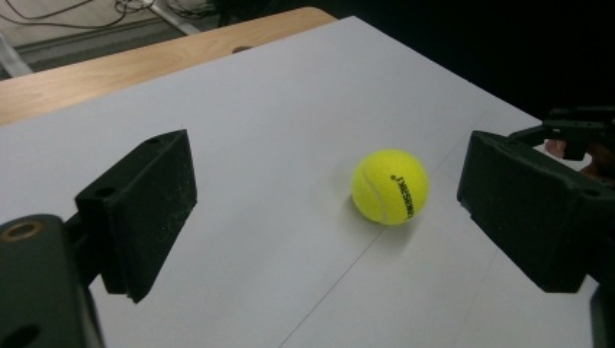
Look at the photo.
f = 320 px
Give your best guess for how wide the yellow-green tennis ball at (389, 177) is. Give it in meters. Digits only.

0.063

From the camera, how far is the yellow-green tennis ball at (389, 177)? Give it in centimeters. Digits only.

24.9

